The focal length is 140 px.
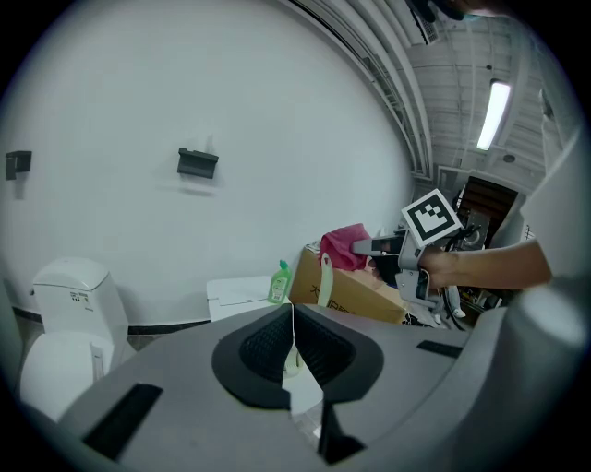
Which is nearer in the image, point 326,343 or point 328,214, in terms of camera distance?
point 326,343

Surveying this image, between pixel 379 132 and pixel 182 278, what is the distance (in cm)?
211.6

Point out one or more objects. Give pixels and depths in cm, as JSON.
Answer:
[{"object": "cloth", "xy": [345, 244], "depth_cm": 27.6}]

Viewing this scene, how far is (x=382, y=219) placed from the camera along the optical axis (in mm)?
1841

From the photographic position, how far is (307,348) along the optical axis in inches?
3.30

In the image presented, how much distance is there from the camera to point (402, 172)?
6.033 feet

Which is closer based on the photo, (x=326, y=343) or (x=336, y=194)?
(x=326, y=343)

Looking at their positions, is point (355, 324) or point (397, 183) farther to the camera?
point (397, 183)

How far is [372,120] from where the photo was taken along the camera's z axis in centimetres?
103.4

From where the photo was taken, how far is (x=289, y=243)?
3.147 feet

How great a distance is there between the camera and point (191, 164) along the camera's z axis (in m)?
0.444

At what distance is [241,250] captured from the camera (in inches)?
30.14

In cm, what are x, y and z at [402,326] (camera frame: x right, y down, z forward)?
(6.4, 5.2, 6.0)

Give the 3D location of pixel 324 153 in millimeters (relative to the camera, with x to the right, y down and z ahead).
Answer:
(222, -592, 867)

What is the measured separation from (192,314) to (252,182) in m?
0.862

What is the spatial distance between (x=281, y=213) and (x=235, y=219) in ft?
0.919

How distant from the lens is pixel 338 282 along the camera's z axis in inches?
33.34

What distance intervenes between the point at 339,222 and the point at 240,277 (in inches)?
36.57
